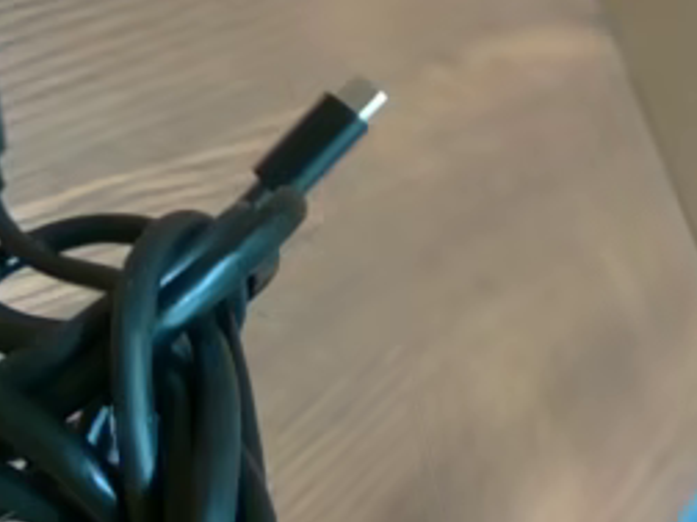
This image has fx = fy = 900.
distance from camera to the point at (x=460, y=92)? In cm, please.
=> 71.4
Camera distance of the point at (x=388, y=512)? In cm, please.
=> 55.6
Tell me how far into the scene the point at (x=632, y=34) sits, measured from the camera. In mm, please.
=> 896
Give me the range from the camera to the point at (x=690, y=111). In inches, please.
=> 34.9
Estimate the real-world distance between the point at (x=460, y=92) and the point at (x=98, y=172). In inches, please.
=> 13.2
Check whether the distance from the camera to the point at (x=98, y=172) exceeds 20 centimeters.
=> Yes
